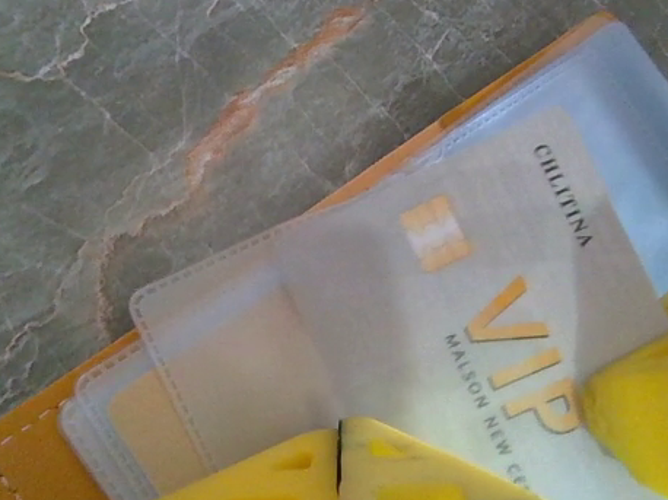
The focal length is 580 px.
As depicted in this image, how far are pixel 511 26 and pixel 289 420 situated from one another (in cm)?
10.6

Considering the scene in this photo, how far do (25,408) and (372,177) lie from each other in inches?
2.91

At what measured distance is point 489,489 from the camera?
0.069 m

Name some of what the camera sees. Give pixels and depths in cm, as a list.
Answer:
- white credit card (508, 282): 9.8 cm

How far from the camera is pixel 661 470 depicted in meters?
0.086

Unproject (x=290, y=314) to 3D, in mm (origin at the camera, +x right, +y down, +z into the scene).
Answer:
(-7, 11, 97)

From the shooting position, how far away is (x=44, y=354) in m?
0.094

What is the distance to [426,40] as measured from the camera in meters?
0.129

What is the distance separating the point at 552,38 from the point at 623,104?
0.085 ft

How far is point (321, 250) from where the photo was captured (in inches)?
3.88

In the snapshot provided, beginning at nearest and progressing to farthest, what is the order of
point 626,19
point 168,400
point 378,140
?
point 168,400 → point 378,140 → point 626,19

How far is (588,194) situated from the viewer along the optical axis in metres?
0.099

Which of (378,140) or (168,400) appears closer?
(168,400)

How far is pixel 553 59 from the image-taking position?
0.128 meters

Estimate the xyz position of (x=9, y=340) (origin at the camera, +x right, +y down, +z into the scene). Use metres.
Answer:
(-0.052, 0.014, 0.092)

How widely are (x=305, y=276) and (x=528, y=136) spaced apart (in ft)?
0.153

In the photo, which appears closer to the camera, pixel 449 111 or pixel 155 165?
pixel 155 165

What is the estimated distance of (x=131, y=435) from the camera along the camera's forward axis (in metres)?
0.090
